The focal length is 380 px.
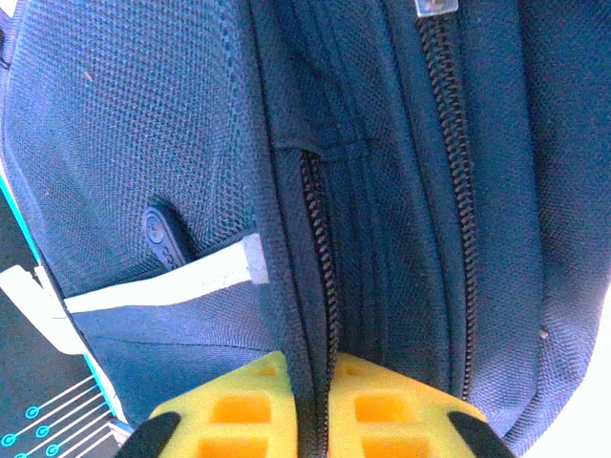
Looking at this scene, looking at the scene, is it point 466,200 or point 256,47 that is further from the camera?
point 466,200

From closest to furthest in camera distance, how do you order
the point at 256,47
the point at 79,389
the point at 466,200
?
the point at 256,47 < the point at 466,200 < the point at 79,389

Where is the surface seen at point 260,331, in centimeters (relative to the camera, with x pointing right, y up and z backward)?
(-1.2, -2.5, -9.6)

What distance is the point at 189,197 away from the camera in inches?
3.72

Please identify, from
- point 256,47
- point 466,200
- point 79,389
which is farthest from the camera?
point 79,389

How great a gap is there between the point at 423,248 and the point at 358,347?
31 millimetres

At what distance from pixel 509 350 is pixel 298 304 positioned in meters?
0.07

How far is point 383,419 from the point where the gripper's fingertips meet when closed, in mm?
27

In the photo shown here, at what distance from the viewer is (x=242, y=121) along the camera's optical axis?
0.07 meters

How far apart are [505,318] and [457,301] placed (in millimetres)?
18

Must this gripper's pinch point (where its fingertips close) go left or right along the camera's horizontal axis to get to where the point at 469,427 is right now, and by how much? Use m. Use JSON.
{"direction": "right", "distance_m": 0.024}

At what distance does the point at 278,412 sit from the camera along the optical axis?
0.06 meters

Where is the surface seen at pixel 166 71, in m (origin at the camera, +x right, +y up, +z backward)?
(-0.032, 0.036, -0.084)

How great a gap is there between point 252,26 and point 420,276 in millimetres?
67

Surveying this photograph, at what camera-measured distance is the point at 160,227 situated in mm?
101

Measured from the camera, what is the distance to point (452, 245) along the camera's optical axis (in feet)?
0.30

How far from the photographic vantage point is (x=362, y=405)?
68 millimetres

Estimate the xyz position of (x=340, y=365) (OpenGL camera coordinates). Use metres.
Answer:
(0.007, -0.029, -0.081)

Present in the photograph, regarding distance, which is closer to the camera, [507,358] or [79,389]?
[507,358]

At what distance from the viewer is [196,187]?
91 millimetres

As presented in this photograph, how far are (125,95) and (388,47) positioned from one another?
65 millimetres

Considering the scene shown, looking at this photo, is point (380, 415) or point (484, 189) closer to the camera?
point (380, 415)

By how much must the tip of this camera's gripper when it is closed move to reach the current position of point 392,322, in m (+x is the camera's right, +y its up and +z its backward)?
(0.021, 0.011, -0.005)

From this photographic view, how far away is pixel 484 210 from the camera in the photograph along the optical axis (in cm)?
9.5

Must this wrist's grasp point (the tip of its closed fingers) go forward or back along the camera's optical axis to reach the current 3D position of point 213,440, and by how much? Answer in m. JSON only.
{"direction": "back", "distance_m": 0.035}

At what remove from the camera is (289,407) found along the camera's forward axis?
0.211 feet
